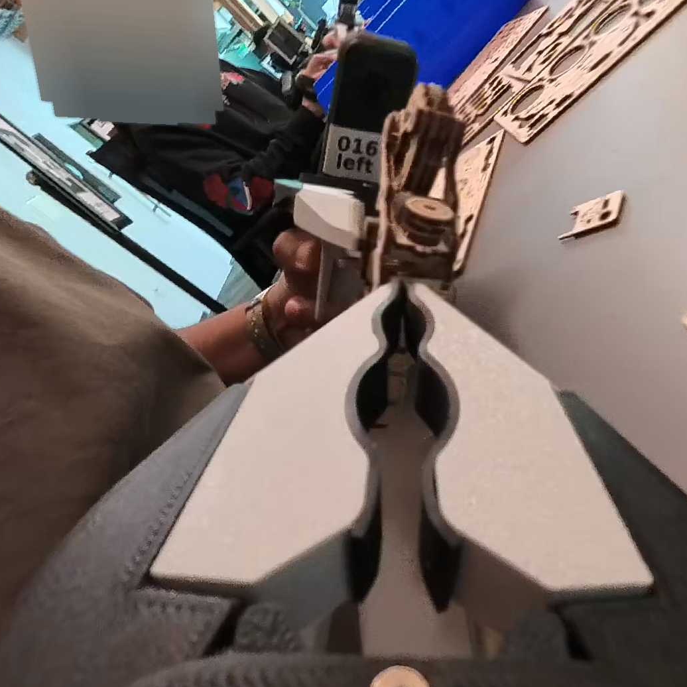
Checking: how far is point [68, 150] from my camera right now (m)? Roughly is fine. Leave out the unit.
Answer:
3.94
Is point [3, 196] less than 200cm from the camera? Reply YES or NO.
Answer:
NO
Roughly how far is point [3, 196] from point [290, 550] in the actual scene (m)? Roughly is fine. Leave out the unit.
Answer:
4.41
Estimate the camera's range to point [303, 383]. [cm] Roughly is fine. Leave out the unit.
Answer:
10
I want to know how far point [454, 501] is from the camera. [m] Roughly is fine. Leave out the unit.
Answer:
0.07
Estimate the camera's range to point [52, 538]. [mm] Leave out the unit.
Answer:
222
